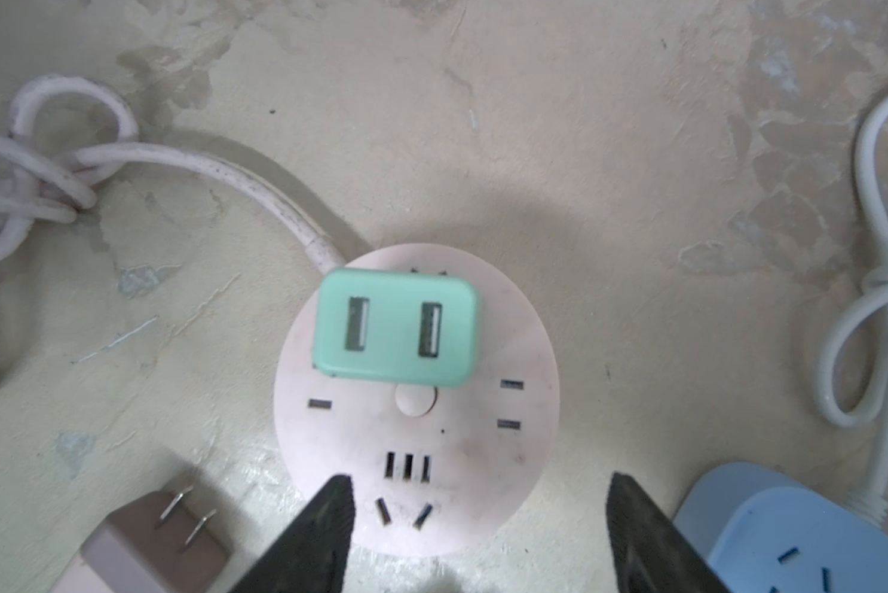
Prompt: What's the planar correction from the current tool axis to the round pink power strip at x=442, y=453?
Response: left 0.5 in, down 1.0 in

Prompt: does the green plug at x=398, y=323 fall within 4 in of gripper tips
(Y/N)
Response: Y

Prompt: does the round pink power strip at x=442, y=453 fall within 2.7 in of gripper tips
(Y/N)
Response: Y

